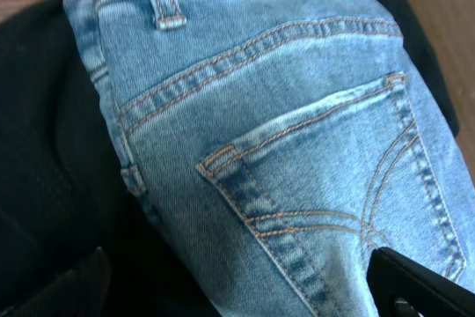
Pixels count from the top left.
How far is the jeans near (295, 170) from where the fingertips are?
2.1 in.
